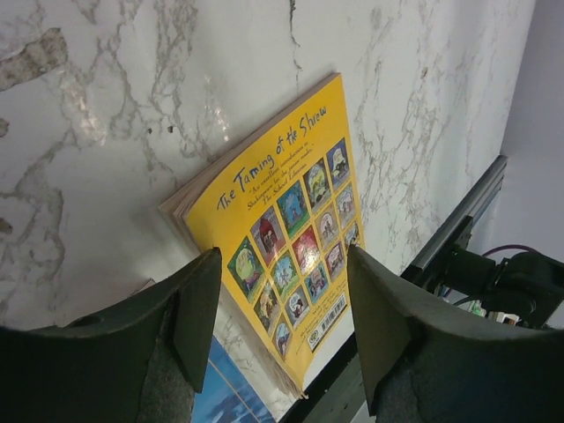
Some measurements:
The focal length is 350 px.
The yellow book lies roughly 1.9 in from the fingertips.
